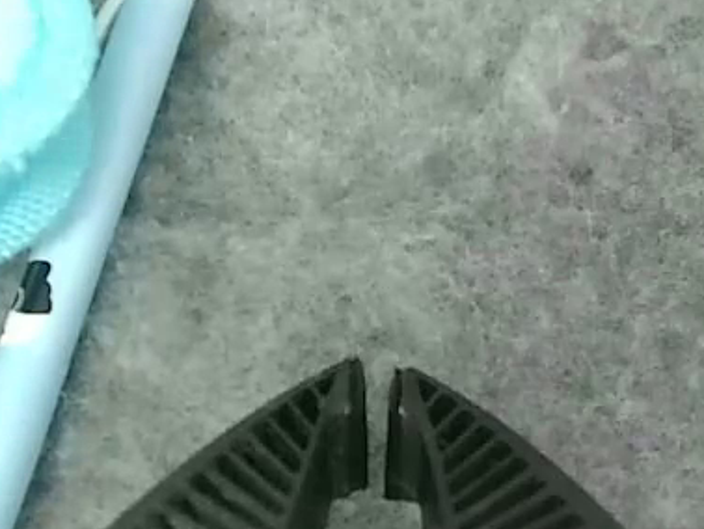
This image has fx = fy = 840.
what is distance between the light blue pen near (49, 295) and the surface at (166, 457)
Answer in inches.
around 1.2 inches
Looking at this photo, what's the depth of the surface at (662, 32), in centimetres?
around 15.2 centimetres
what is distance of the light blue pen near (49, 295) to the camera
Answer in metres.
around 0.137 metres
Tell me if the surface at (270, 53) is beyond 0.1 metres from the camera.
yes
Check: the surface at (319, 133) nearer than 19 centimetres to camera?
yes
